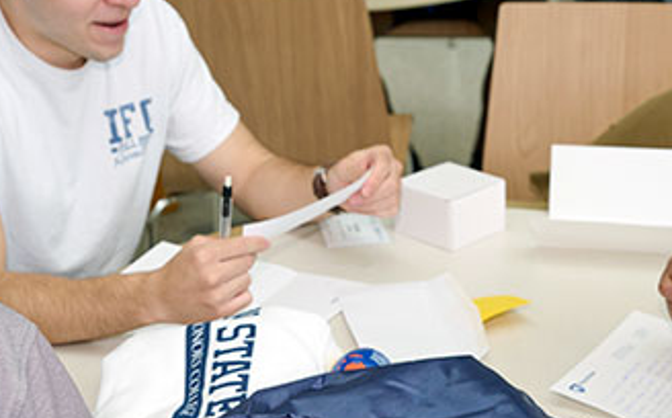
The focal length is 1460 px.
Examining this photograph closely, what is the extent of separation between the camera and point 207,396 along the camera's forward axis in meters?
1.70

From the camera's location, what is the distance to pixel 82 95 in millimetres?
2349

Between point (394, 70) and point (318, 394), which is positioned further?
point (394, 70)

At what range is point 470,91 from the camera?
518cm

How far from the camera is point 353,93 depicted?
3117mm

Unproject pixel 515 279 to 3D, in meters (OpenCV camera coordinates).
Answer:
(0.26, 0.10, 2.11)

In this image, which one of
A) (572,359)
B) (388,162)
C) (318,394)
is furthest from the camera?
(388,162)

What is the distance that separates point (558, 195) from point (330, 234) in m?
0.37

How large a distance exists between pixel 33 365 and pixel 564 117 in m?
1.91

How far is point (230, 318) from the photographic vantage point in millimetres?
1858

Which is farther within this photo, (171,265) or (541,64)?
(541,64)

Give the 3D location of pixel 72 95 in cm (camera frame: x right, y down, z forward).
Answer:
(-42, -18, 233)

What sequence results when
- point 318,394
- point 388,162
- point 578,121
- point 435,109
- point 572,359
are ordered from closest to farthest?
point 318,394
point 572,359
point 388,162
point 578,121
point 435,109

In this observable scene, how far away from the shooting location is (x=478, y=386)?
159cm

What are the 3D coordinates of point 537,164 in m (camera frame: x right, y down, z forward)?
(0.41, -0.09, 2.97)

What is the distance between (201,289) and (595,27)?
133 cm

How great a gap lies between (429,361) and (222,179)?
3.57 feet

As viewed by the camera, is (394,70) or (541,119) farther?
(394,70)

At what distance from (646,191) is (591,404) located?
490 mm

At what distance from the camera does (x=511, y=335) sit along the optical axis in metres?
1.95

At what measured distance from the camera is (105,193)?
7.95ft

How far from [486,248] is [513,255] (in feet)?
0.17

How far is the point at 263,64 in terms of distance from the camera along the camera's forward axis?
3.11 m
